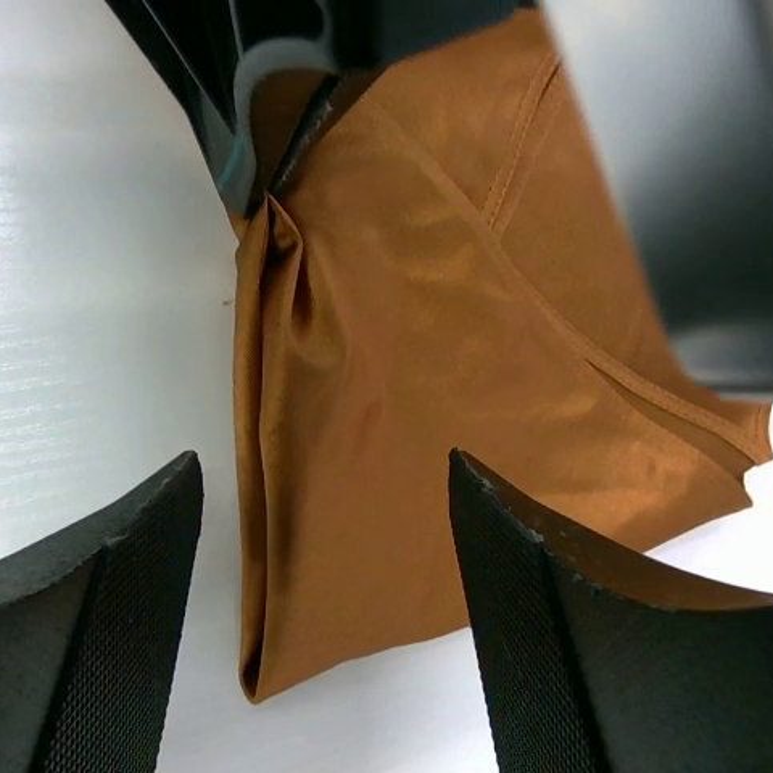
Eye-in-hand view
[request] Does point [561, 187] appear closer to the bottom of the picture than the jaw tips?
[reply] No.
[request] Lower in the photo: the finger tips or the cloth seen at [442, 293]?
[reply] The finger tips are lower in the photo.
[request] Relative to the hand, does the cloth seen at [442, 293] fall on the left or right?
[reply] Right, no doubt.
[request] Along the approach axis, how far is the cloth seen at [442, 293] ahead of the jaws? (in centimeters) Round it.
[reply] About 8 cm along the axis.
